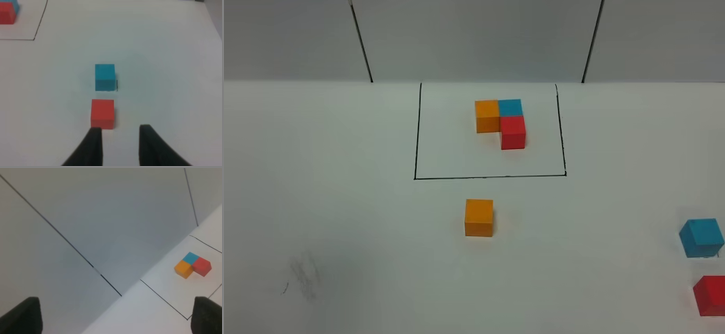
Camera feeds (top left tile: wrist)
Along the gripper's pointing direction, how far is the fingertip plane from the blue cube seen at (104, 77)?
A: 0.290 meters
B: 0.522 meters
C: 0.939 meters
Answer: A
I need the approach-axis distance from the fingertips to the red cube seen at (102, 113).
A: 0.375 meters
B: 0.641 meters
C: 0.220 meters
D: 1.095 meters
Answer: C
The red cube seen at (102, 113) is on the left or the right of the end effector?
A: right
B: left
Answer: B
